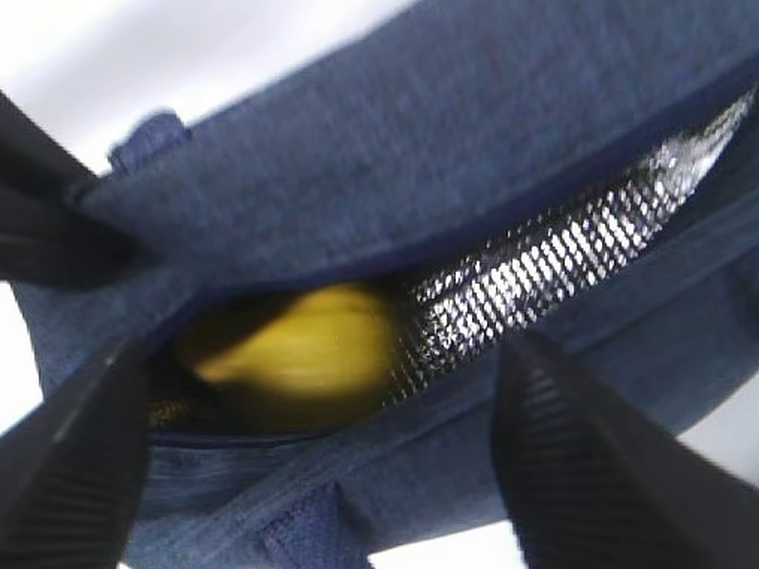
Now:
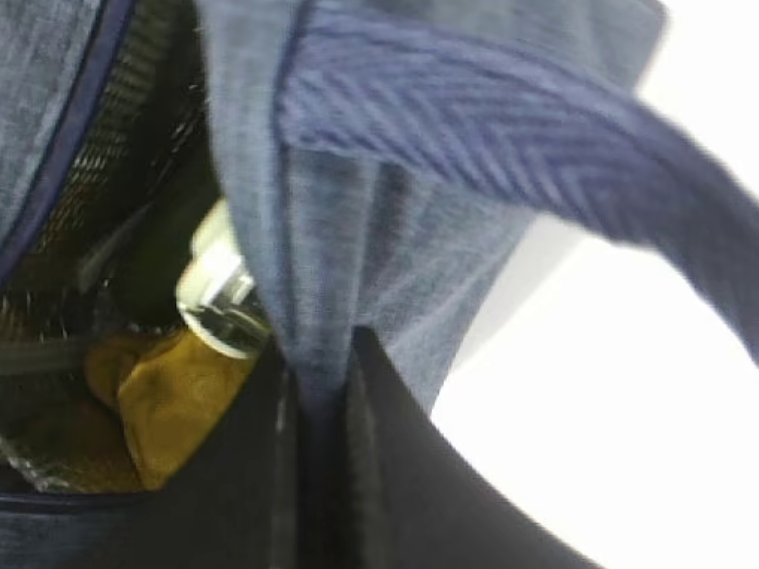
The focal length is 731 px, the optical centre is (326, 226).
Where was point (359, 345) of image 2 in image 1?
on the gripper
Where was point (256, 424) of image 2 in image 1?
on the gripper
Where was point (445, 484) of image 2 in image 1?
on the gripper
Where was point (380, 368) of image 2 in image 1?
on the gripper
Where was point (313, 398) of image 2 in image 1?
on the gripper
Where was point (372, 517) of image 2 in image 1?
on the gripper
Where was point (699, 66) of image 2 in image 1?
out of view
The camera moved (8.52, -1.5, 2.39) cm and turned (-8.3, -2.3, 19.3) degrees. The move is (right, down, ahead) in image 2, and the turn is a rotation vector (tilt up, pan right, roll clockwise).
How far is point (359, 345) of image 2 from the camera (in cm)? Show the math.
In image 1: it moves with the camera, so can't triangulate
Depth ≈ 10.9 cm
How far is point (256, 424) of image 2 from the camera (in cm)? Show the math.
In image 1: it moves with the camera, so can't triangulate
Depth ≈ 8.7 cm
